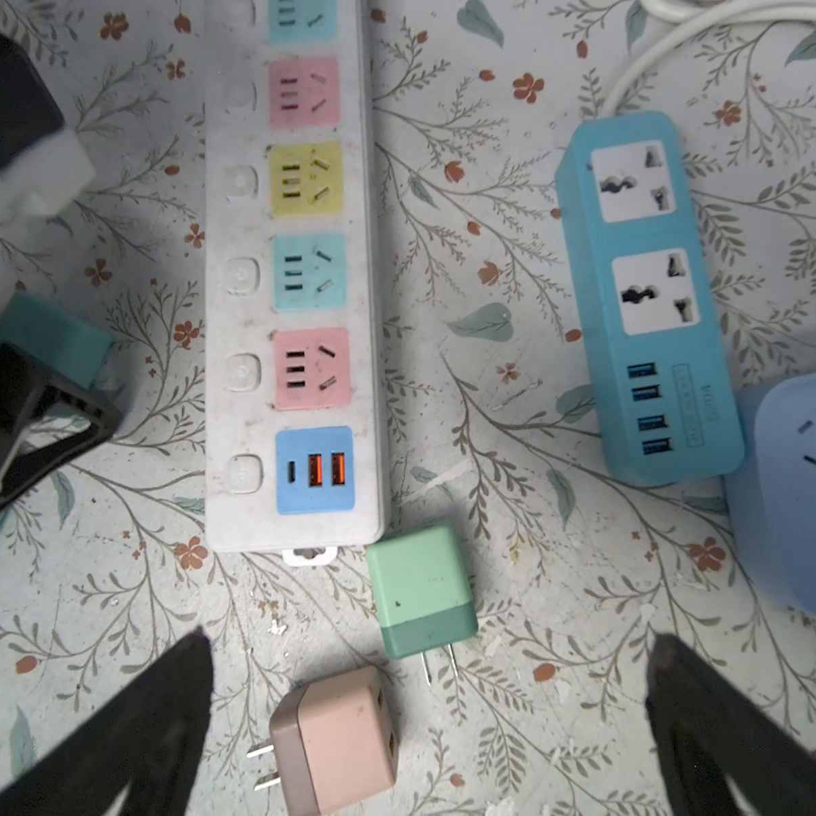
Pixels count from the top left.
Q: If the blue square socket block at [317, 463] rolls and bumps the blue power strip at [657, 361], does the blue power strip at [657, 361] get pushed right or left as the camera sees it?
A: Right
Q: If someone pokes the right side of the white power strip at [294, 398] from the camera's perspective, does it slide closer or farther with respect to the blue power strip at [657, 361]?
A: Farther
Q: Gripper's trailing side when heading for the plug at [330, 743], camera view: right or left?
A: Right
